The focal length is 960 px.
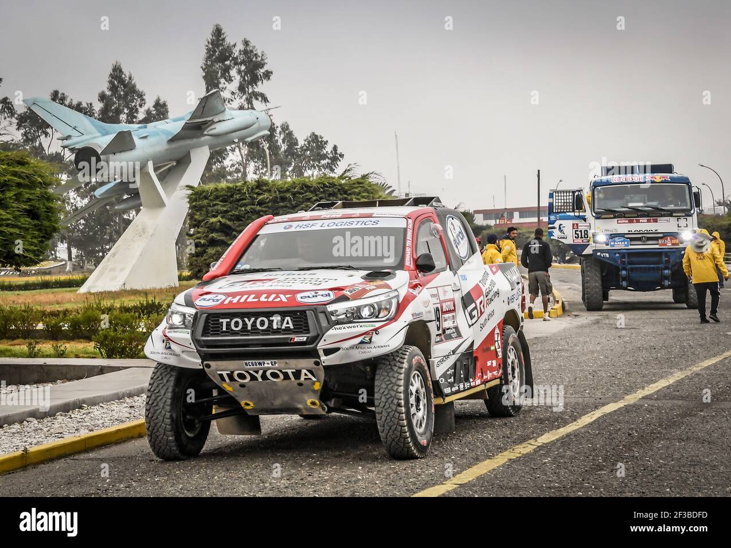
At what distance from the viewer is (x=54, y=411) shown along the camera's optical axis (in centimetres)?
1012

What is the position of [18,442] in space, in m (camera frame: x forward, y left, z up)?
(8.77, 3.19, -1.55)

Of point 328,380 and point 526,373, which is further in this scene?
point 526,373

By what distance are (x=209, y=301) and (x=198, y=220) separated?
26.6m

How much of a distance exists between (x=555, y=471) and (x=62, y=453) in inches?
172

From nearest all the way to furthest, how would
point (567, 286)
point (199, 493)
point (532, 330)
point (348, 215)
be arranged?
point (199, 493) < point (348, 215) < point (532, 330) < point (567, 286)

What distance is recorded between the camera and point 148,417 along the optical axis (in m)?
7.73

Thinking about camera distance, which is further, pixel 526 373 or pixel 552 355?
pixel 552 355

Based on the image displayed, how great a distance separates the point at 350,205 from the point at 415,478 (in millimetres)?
3745

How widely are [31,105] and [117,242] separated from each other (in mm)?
6263

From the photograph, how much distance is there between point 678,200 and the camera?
933 inches

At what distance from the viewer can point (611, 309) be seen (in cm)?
2484

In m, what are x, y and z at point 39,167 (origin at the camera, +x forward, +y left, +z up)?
(14.22, 4.85, 1.59)

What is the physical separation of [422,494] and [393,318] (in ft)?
5.06

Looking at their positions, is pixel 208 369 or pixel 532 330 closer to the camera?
pixel 208 369

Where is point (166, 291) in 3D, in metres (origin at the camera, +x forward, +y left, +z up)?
(34.24, 7.13, -0.63)

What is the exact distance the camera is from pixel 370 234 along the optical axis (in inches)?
333

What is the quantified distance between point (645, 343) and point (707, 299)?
1082 centimetres

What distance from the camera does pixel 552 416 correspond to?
9488mm

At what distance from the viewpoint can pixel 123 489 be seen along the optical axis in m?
6.86

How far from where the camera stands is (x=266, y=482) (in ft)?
22.6

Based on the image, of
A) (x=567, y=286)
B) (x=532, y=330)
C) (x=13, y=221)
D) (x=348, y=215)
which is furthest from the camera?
(x=567, y=286)
